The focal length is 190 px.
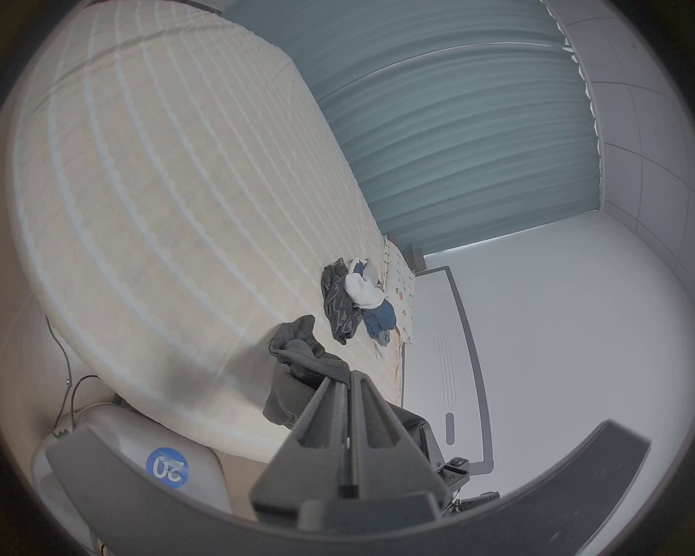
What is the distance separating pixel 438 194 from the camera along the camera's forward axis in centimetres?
147.1

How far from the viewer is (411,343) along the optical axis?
1.138m

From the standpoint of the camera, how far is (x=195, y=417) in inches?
6.95

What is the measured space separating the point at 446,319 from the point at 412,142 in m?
1.370

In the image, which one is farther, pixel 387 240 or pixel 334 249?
pixel 387 240

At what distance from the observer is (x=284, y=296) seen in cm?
40.2

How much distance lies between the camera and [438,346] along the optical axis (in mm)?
1029

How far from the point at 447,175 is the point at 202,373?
1.840m

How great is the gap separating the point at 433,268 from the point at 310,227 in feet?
4.649

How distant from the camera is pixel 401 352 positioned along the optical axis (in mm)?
1099

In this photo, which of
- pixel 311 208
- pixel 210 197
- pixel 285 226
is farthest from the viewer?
pixel 311 208

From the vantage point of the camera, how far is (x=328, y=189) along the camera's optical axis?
757mm

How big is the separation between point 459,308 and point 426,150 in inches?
49.08

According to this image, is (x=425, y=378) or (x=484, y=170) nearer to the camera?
(x=425, y=378)

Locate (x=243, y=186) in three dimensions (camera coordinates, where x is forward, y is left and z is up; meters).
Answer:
(0.352, 0.226, 0.199)

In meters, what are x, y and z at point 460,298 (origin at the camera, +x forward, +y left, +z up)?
(1.219, -0.812, -0.148)

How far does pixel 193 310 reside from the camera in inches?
8.81

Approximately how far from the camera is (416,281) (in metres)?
1.575

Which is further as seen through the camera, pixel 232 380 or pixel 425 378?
pixel 425 378

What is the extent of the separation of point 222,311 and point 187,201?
0.629ft

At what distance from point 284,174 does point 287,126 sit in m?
0.268

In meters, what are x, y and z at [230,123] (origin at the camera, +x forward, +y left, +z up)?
(0.328, 0.283, 0.375)

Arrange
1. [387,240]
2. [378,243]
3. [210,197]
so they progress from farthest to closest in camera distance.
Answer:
1. [387,240]
2. [378,243]
3. [210,197]
